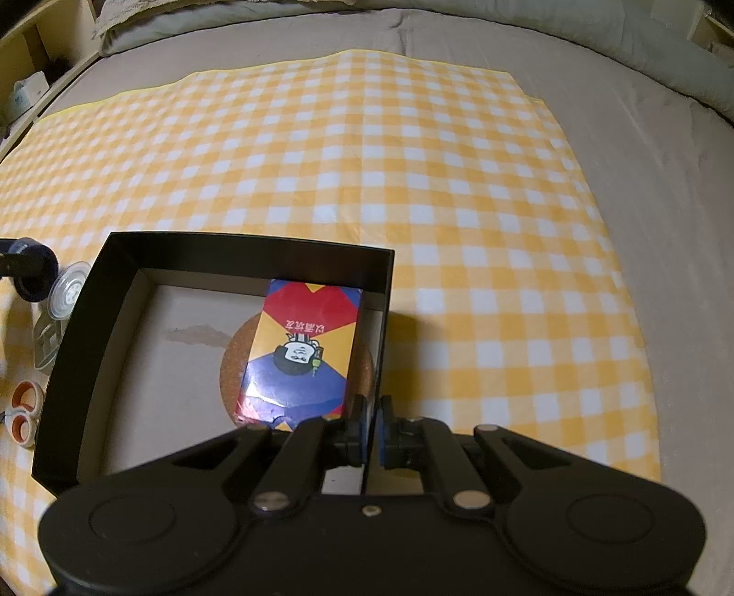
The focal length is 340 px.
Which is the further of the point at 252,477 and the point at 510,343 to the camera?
the point at 510,343

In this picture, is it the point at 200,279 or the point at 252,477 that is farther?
the point at 200,279

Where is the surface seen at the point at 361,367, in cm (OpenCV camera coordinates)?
(-0.8, 2.9, 19.9)

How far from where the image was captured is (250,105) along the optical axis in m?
0.35

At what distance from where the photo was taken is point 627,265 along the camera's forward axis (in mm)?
264

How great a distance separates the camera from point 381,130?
12.44 inches

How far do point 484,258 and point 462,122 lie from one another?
196mm

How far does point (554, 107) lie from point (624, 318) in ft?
1.13

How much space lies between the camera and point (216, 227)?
0.869ft

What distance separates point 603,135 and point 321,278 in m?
0.46

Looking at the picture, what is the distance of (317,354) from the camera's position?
190 millimetres

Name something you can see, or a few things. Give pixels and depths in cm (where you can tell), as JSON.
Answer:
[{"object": "clear round lid", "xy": [69, 289]}, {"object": "cork coaster", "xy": [234, 362], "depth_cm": 20.8}]

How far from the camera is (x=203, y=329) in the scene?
223 mm

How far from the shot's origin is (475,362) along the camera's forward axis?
22.1cm

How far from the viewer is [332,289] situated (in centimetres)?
20.8

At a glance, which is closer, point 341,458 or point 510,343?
point 341,458

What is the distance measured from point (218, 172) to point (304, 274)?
192 millimetres

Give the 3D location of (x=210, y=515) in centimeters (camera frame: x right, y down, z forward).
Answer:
(-2.9, 3.5, 4.7)
